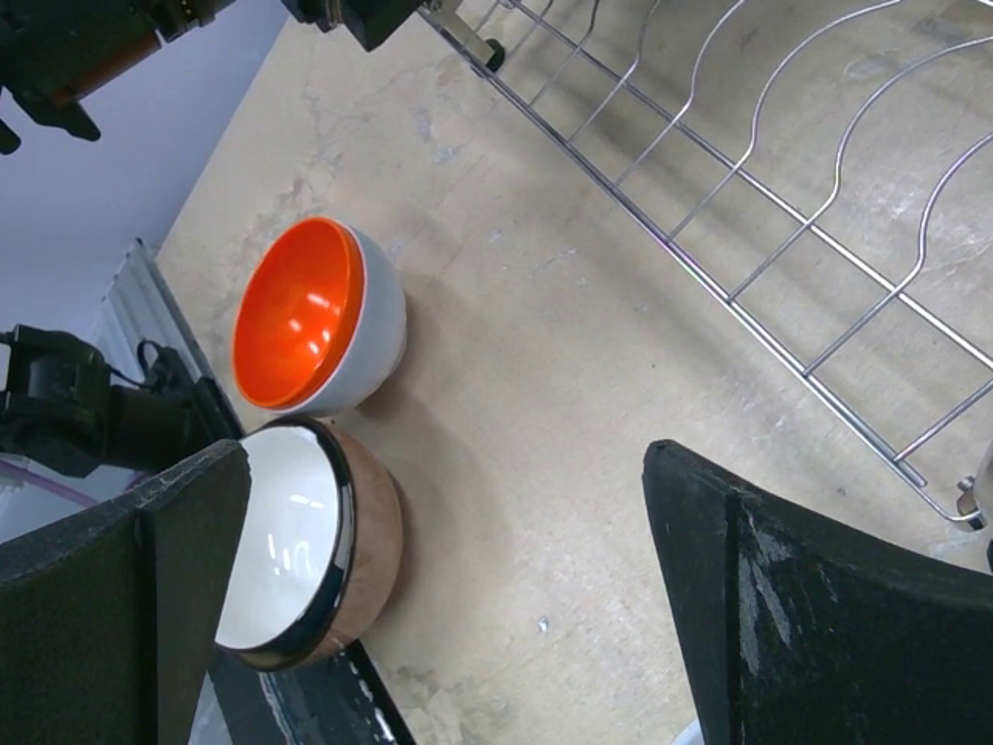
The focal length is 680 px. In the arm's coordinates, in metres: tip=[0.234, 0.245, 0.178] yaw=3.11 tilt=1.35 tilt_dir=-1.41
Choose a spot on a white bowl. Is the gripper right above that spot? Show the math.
White bowl: at (292, 542)
Going straight down, the gripper lands at: (726, 540)
Offset right in the picture: about -0.188 m
Offset up in the picture: about 0.011 m
Picture right, in the arm's axes = (cos(yaw), sin(yaw)) = (cos(3.11), sin(3.11)) = (-1.000, 0.032)
Picture up, in the arm's axes = (-sin(yaw), cos(yaw)) = (-0.032, -1.000)
Move = offset right * picture right + offset up * picture up = -0.188 * (-1.000, 0.032) + 0.011 * (-0.032, -1.000) = (0.188, -0.017) m
Goal = tip + move = (0.234, 0.245) + (0.188, -0.017) = (0.422, 0.228) m
Distance to move = sqrt(0.188^2 + (-0.017)^2) = 0.189 m
Lined up (within 0.02 m)? 0.189 >= 0.02, so no
